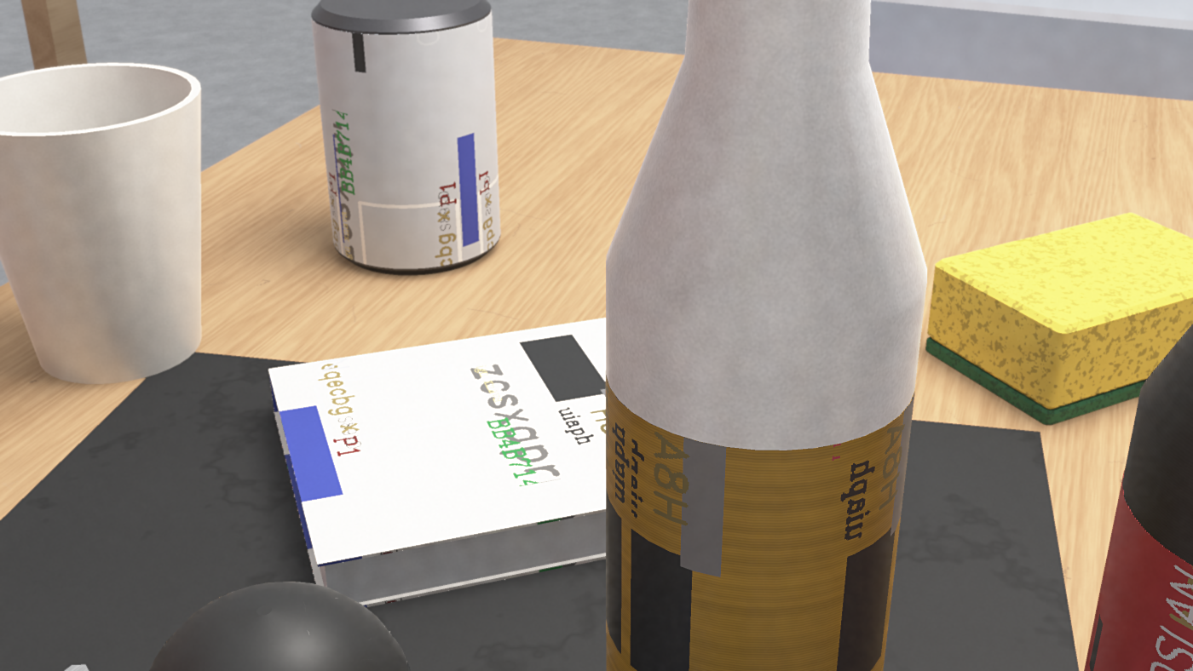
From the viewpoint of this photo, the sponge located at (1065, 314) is 465 millimetres away.
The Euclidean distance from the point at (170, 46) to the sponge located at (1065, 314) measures 3312 millimetres.
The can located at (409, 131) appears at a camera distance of 555 millimetres.
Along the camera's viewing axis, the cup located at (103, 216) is 468 millimetres out.
